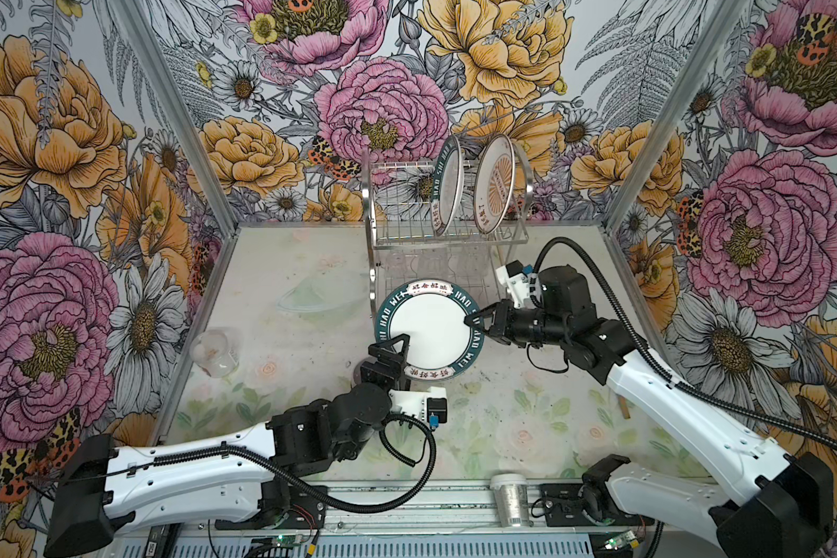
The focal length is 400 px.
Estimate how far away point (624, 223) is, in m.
1.239
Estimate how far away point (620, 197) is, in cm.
119.5
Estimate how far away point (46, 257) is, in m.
0.632
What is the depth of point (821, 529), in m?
0.418
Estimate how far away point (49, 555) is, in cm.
43.8
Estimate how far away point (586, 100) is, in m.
0.991
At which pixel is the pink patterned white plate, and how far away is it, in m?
(492, 198), 0.859 m
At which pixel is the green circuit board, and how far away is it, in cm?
(282, 541), 71.6 cm
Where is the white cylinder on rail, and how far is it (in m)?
(511, 500), 0.723 m
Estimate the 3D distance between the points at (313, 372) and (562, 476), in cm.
57.0
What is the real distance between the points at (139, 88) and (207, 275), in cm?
51.2
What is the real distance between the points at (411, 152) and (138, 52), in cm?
65.0
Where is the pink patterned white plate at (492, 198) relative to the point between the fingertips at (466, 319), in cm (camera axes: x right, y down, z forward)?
7.1, -24.3, 10.5
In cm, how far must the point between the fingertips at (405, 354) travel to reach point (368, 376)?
10.4
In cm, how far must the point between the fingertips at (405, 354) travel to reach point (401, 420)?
13.7
